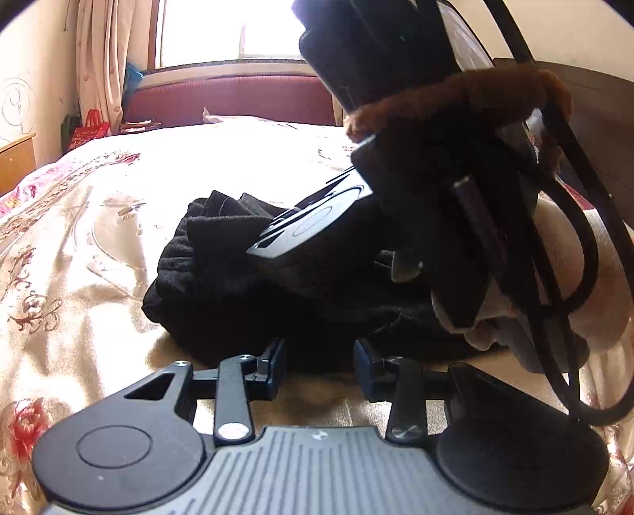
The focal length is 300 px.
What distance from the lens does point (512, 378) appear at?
185 mm

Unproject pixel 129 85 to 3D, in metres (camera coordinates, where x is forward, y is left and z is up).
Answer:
(1.539, 1.431, 1.430)

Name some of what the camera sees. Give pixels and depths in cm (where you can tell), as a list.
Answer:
- red headboard (230, 99): 177.0 cm
- pants (222, 285)
- bedspread (79, 257): 25.5 cm

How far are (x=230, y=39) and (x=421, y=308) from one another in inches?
100.39

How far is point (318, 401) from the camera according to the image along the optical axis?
0.17m

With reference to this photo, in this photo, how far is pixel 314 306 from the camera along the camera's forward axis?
0.597ft

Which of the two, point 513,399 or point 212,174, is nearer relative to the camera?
point 513,399

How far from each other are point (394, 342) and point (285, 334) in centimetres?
6.8

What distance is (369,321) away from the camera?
0.582 ft

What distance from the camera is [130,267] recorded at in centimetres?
25.2

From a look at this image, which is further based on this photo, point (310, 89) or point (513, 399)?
point (310, 89)

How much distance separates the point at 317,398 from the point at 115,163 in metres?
0.73

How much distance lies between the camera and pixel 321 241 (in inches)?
4.30

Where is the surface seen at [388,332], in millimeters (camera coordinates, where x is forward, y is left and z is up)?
(177, -43, -36)

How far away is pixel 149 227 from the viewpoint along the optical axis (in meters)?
0.31

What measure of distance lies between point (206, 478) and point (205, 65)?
7.982ft

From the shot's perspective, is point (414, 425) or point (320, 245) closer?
point (414, 425)

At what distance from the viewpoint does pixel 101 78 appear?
4.317ft
